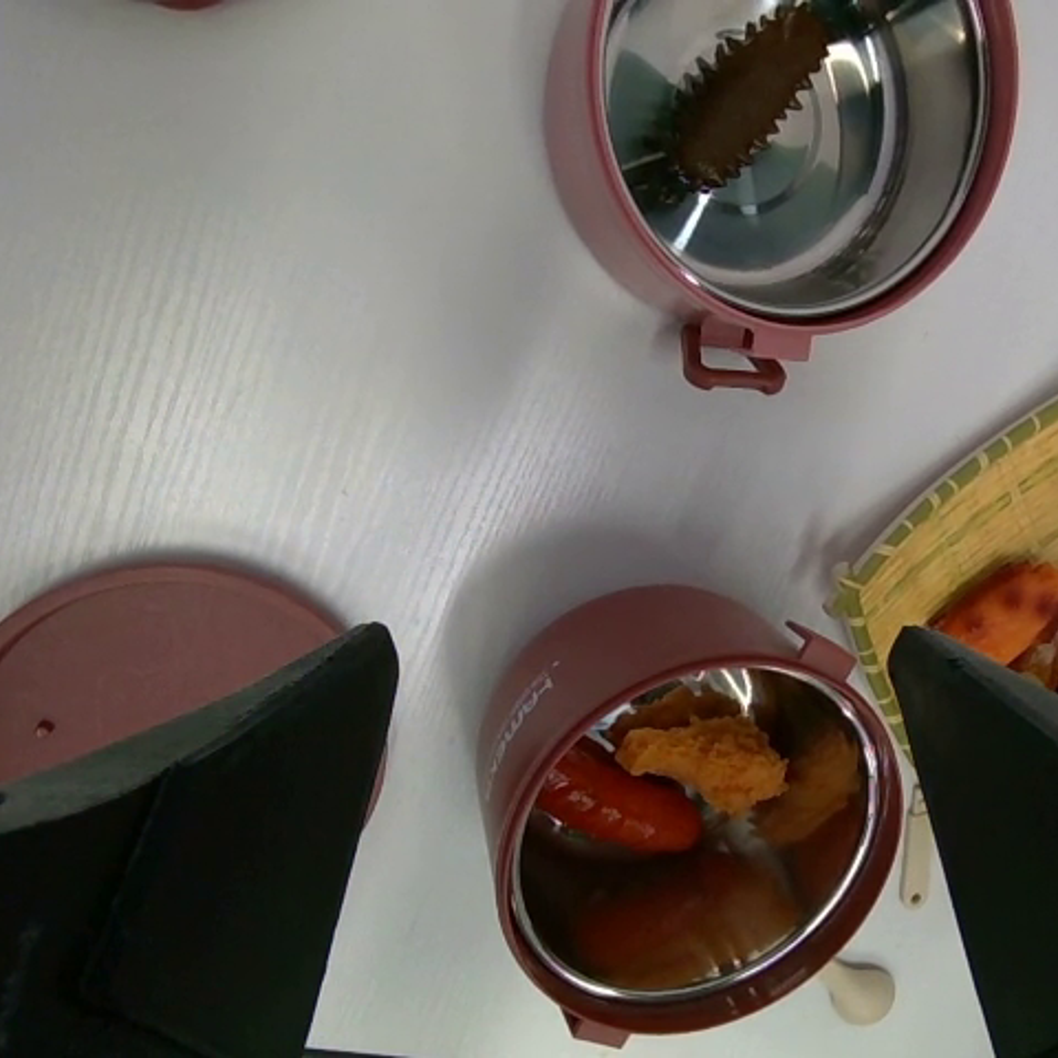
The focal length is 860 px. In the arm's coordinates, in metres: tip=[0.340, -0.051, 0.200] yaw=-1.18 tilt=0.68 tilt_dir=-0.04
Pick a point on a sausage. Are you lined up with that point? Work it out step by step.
Sausage: at (624, 810)
Going straight down, the gripper lands at: (494, 465)
Offset right in the picture ≈ 0.043 m
Offset up in the picture ≈ -0.139 m
Picture right, in the arm's axes = (cos(yaw), sin(yaw)) = (cos(-1.18), sin(-1.18)) = (0.381, -0.925)
Picture up, in the arm's axes = (-sin(yaw), cos(yaw)) = (0.925, 0.381)
Move = offset right × picture right + offset up × picture up = 0.043 × (0.381, -0.925) + (-0.139) × (0.925, 0.381) = (-0.112, -0.093) m
New position = tip + move = (0.340, -0.051) + (-0.112, -0.093) = (0.228, -0.144) m
Distance to move = √((-0.112)² + (-0.093)²) = 0.146 m
Lined up (within 0.02 m)? 0.146 ≥ 0.02, so no
